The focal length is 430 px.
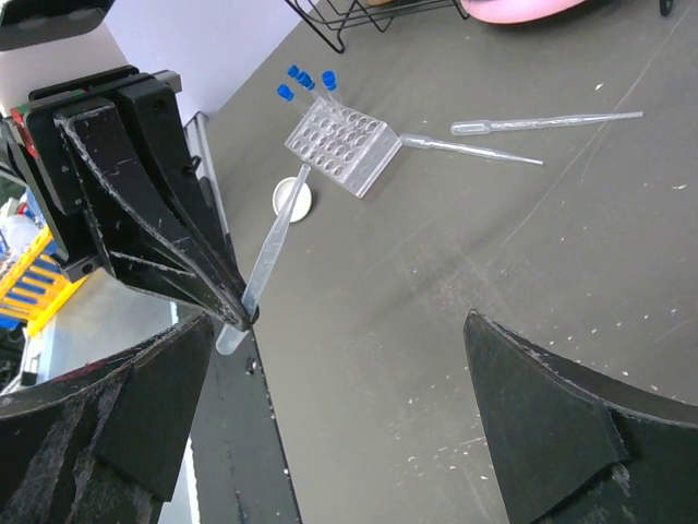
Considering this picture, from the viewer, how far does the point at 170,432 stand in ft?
0.37

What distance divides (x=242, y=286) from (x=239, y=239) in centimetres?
36.5

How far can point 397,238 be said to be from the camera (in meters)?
0.41

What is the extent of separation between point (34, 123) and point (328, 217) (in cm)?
32.8

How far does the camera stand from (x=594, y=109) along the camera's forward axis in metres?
0.34

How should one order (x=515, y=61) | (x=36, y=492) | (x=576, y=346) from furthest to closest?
(x=515, y=61) > (x=576, y=346) > (x=36, y=492)

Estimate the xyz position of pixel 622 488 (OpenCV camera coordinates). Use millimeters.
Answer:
(43, 35, 67)

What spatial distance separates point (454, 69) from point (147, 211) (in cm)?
37.4

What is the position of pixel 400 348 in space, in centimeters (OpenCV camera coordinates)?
(4.4, 7.0, 36.0)

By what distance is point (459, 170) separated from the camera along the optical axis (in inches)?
15.52

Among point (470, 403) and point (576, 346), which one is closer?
point (576, 346)

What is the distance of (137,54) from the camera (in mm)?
713

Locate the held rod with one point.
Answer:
[267,251]

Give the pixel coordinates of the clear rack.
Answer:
(344, 147)

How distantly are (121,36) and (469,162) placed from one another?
630mm

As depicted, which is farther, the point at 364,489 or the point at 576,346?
the point at 364,489

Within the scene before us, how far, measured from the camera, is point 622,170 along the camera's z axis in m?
0.31

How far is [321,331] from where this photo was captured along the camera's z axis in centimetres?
42.1

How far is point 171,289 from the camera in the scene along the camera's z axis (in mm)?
231
